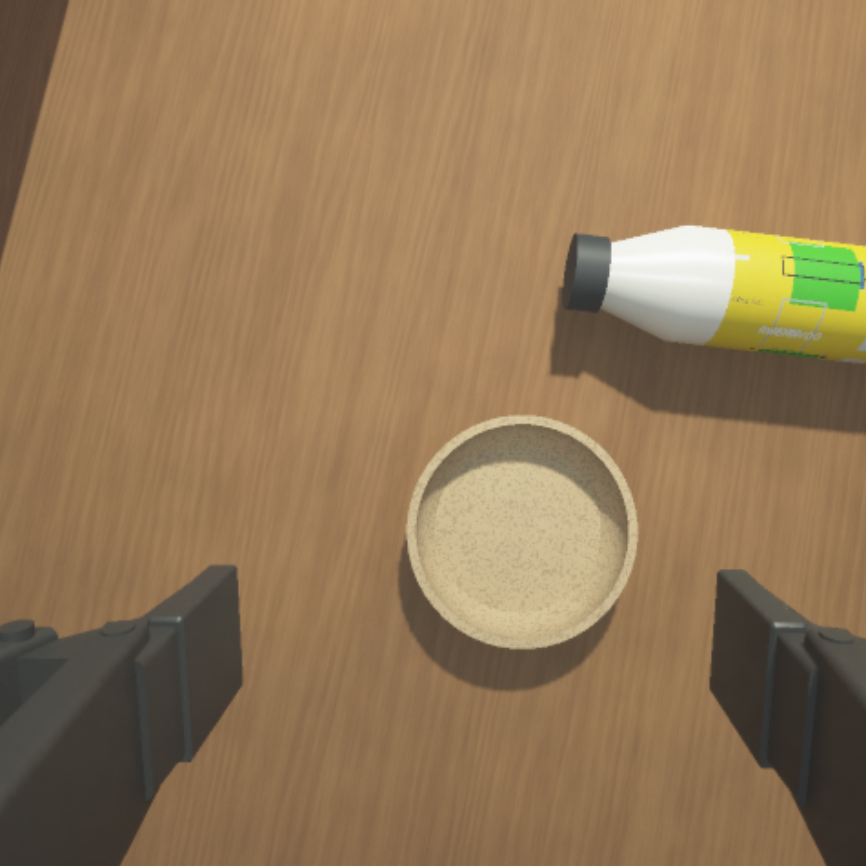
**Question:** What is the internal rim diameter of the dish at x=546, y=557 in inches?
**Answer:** Roughly 3.3in

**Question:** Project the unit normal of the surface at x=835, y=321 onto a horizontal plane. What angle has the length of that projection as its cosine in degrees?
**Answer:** Roughly 54°

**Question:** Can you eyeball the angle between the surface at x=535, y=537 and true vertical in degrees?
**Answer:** Roughly 90°

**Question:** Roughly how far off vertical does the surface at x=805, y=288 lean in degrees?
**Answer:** Roughly 81°

